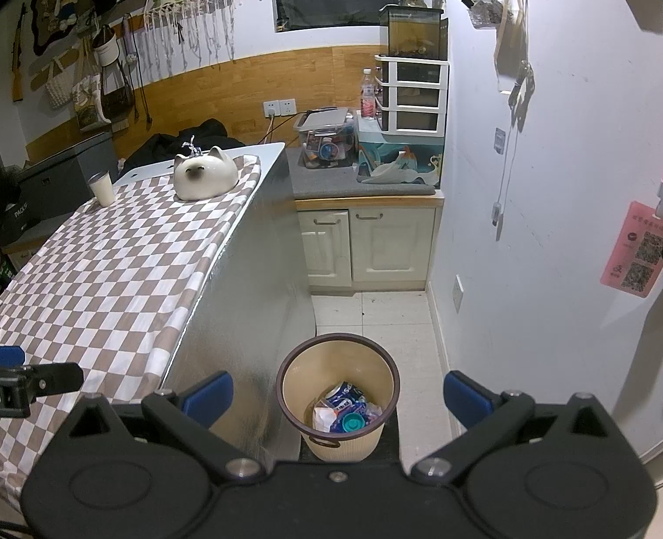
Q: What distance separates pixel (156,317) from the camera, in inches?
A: 17.3 inches
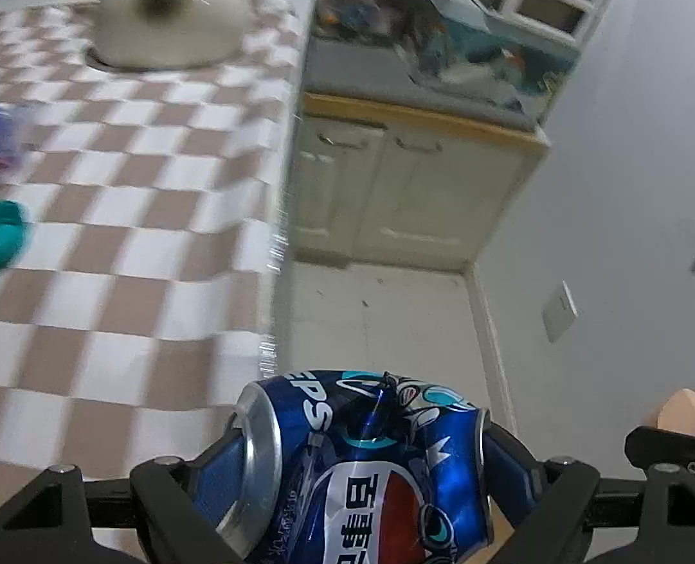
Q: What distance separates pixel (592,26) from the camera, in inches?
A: 31.2 inches
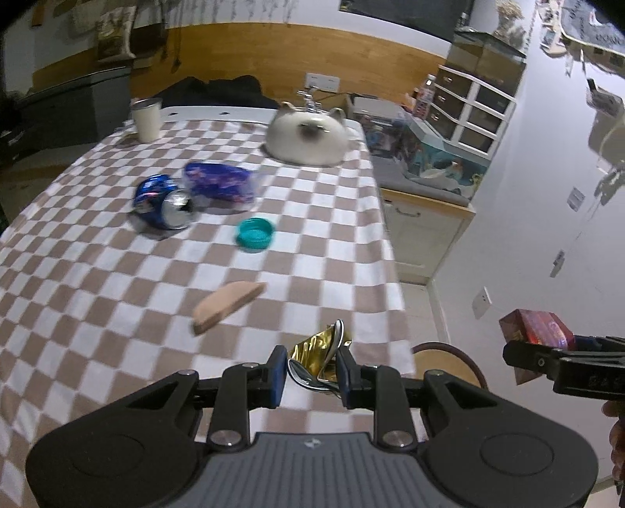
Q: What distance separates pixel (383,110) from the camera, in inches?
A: 41.6 inches
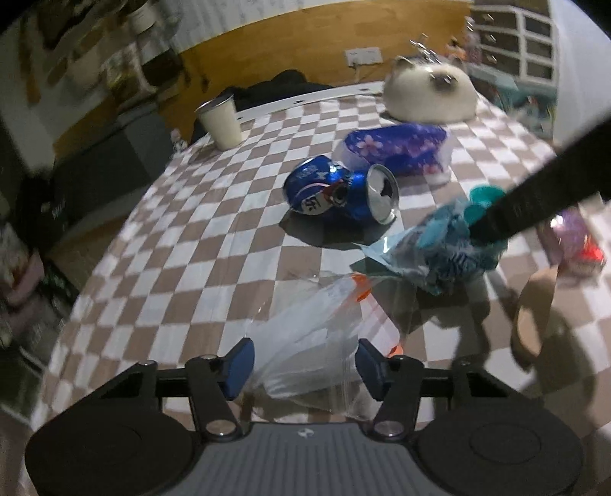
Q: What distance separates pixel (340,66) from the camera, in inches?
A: 41.9 inches
